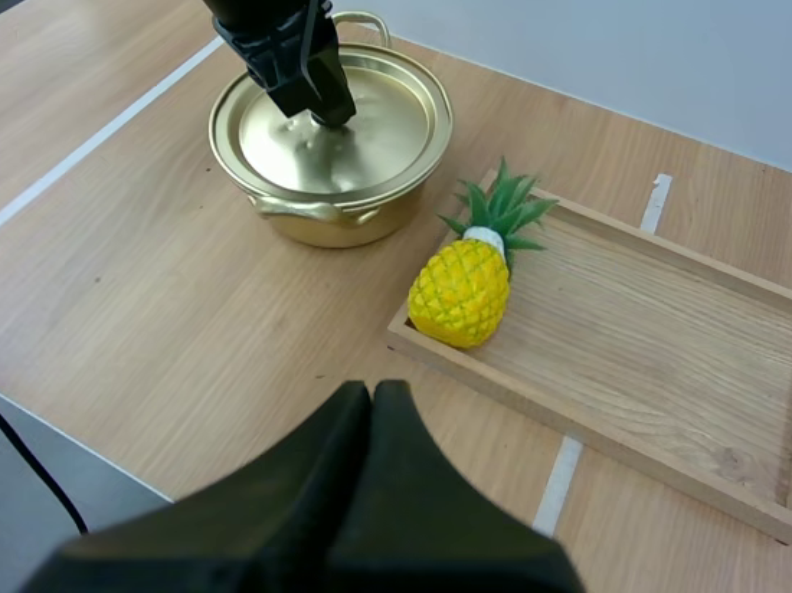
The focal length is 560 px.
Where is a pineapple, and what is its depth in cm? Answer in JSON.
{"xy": [457, 298], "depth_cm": 32.5}
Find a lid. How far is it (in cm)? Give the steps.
Pixel: (367, 161)
Edge pixels: (223, 167), (447, 96)
Span in the image = √((447 - 223)² + (167 - 96)²) = 235 px
True span ≈ 16.5 cm
Depth = focal length · true span / span in the image = 560 · 16.5 / 235 = 39.3 cm
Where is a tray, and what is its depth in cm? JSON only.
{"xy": [674, 361], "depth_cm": 36.9}
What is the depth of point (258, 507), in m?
0.06
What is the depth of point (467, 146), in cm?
49.0
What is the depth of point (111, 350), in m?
0.37
